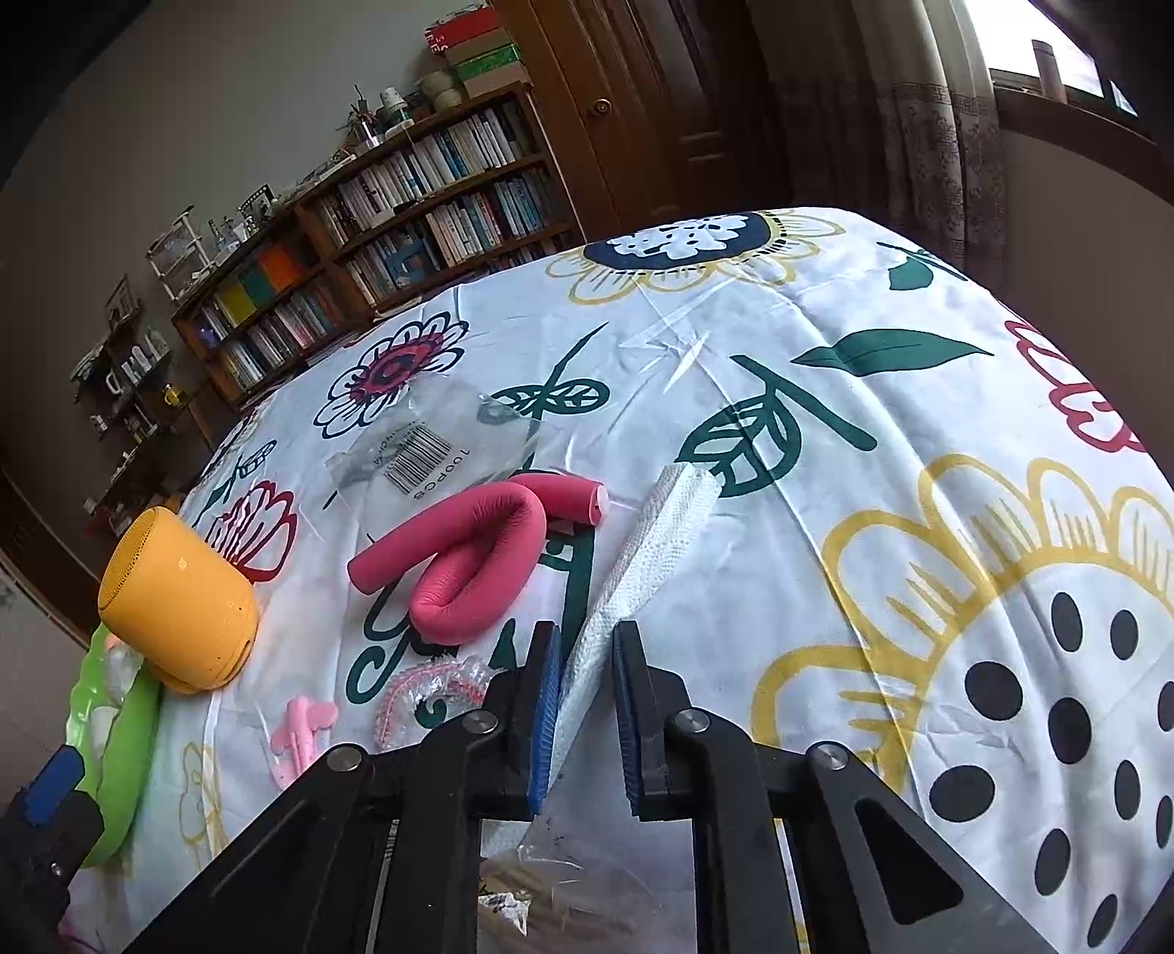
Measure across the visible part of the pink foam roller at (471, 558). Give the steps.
Actual size ≈ 7.5 cm
Opposite edges: (408, 603), (585, 478)
Apparent size = √((585 − 408)² + (603 − 478)²) = 217 px
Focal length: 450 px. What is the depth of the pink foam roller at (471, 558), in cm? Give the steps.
Distance from the camera = focal length × actual size / apparent size = 450 × 7.5 / 217 = 15.6 cm
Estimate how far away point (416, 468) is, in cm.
21.0
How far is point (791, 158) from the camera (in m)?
1.031
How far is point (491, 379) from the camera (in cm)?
24.9
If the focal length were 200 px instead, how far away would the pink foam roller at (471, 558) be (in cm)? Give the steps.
Distance from the camera = focal length × actual size / apparent size = 200 × 7.5 / 217 = 6.9 cm
